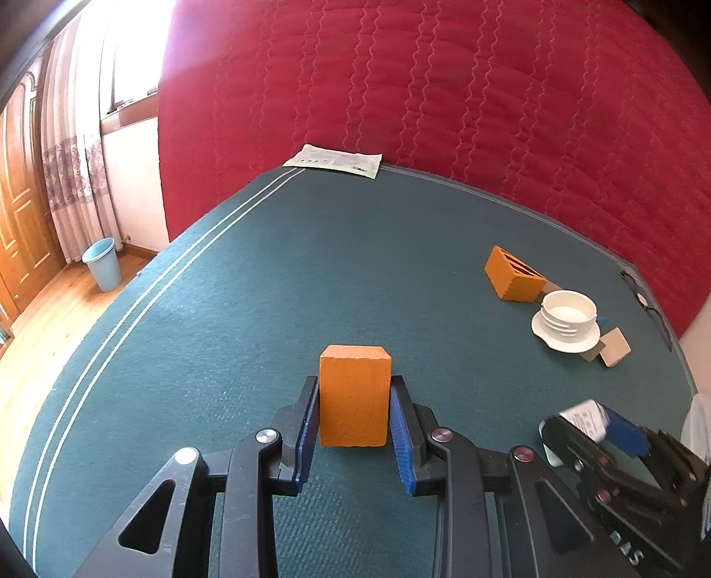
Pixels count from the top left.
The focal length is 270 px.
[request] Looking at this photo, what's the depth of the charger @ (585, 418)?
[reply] 11.2 centimetres.
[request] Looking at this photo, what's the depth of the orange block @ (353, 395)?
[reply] 11.1 centimetres.
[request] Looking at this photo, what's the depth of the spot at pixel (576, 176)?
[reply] 33.9 centimetres.
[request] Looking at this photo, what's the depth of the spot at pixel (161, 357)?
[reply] 13.9 centimetres.
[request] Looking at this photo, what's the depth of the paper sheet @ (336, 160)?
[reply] 37.8 centimetres.
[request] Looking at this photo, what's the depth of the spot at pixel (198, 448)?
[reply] 10.9 centimetres.
